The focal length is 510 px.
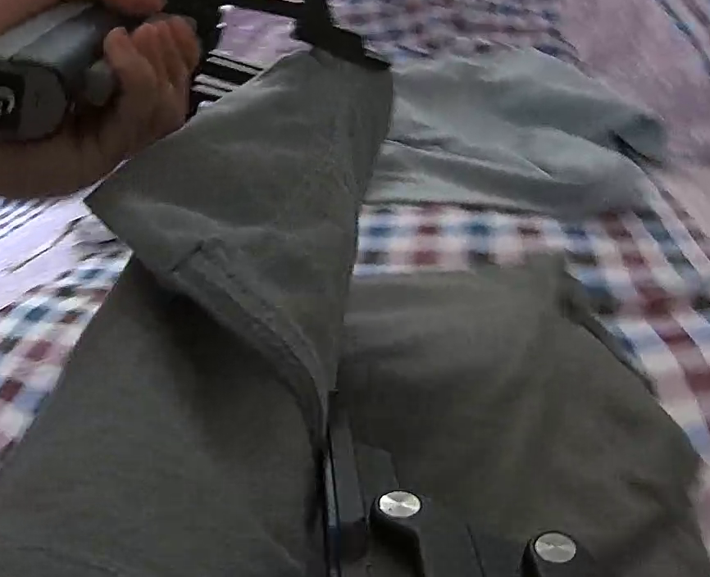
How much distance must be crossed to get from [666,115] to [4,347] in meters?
0.93

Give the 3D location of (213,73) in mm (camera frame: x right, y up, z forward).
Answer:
(-77, 120, 256)

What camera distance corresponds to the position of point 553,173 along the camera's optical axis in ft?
1.70

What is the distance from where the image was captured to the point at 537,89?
0.68 metres

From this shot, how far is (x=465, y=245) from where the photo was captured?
1.506 feet

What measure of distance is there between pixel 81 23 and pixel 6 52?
0.04 metres

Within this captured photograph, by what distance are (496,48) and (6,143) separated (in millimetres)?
849

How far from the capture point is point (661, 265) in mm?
405

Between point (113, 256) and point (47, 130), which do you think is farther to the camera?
point (113, 256)

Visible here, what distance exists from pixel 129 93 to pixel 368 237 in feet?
1.16

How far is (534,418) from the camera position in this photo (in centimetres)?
24.7

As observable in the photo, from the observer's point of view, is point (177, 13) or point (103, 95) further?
point (177, 13)

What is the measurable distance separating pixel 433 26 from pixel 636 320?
2.469 ft

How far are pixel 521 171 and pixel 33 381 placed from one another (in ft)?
1.68

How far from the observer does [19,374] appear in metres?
0.34

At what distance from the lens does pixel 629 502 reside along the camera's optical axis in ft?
0.66

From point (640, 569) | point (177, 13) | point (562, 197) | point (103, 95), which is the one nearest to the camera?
point (103, 95)

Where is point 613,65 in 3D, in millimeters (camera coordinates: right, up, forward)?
(472, 390, 753)

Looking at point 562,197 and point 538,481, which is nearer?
point 538,481

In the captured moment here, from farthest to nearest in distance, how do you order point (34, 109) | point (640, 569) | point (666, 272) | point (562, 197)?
point (562, 197)
point (666, 272)
point (640, 569)
point (34, 109)

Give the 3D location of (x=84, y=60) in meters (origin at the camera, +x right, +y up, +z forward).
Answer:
(-0.085, 0.073, 0.132)

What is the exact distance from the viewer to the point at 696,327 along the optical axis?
314 millimetres

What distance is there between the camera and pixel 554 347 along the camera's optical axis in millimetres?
287
